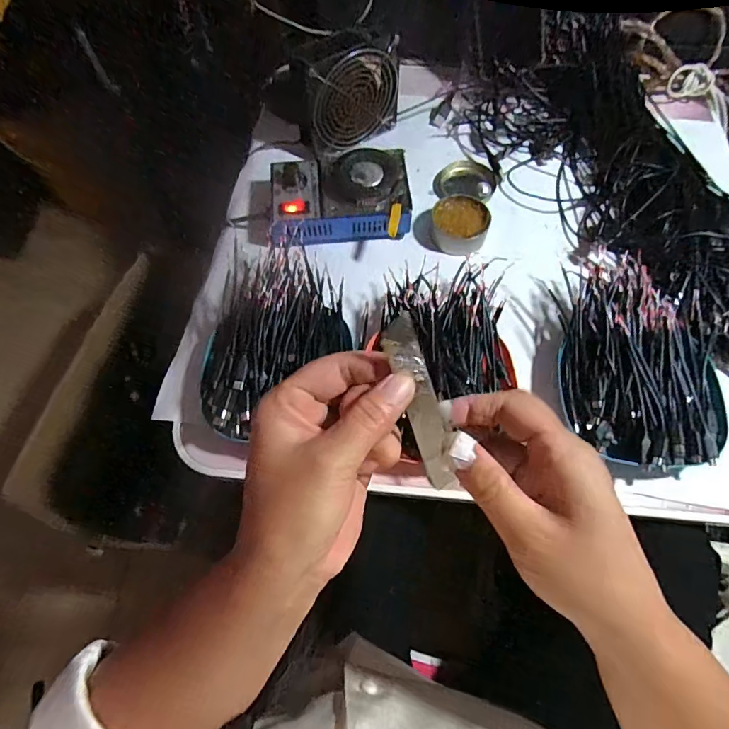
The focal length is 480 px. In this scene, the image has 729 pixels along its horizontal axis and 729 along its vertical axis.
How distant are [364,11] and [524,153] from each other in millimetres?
264

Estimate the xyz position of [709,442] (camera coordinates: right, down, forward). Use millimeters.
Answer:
(285, 65, 396)

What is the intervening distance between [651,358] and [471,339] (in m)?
0.16

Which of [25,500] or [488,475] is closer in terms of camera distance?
[488,475]

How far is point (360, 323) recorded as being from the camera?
0.48 metres

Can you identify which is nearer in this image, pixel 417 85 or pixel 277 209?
pixel 277 209

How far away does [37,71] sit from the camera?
0.69 meters

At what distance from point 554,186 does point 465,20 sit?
235 mm

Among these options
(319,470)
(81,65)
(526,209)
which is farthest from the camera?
(81,65)

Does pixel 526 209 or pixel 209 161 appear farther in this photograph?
pixel 209 161

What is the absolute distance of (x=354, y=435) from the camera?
0.739 feet

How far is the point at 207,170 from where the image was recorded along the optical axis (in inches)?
30.58

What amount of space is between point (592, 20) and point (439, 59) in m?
0.19

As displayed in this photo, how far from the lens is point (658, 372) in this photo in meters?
0.41

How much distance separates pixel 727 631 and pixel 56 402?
1.00m

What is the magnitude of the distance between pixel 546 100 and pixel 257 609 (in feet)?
2.08

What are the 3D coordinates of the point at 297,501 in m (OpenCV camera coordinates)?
(-0.030, 0.061, 0.215)

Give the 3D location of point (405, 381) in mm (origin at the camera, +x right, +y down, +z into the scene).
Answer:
(21, 9, 242)

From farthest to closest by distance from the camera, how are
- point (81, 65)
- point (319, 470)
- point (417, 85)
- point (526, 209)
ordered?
point (81, 65)
point (417, 85)
point (526, 209)
point (319, 470)

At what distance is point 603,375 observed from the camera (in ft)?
1.37

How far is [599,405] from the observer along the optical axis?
41.2cm

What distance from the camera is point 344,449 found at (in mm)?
223

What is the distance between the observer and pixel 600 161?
564mm
